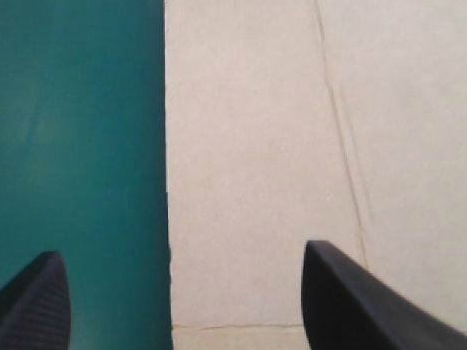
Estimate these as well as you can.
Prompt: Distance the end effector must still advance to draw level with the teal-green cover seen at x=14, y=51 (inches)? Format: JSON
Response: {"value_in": 9.4}

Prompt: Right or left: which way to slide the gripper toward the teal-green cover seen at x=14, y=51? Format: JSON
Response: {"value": "left"}

